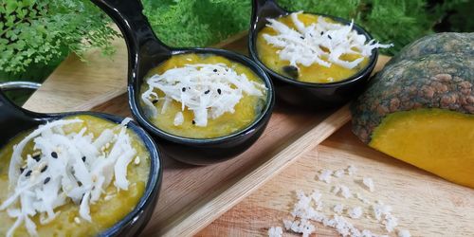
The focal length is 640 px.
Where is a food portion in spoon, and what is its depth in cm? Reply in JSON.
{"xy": [314, 48], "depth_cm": 38.4}
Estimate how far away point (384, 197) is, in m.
0.348
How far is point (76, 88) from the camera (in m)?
0.402
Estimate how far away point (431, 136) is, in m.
0.350
